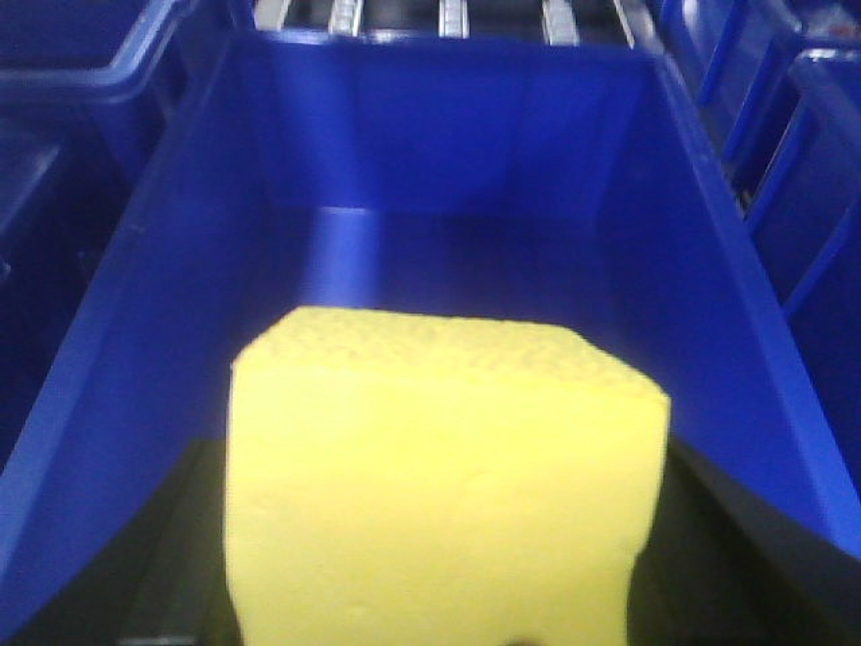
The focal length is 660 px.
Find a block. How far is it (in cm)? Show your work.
Location: (444, 486)
Opposite edges: (225, 475), (662, 475)
Span in pixels = 662 − 225 = 437 px
Physical span ≈ 5.5 cm
Distance from the camera = focal length × physical span / span in pixels = 660 × 5.5 / 437 = 8.3 cm
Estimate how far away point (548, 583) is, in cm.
8.5
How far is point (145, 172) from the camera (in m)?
0.404
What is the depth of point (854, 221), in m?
0.456
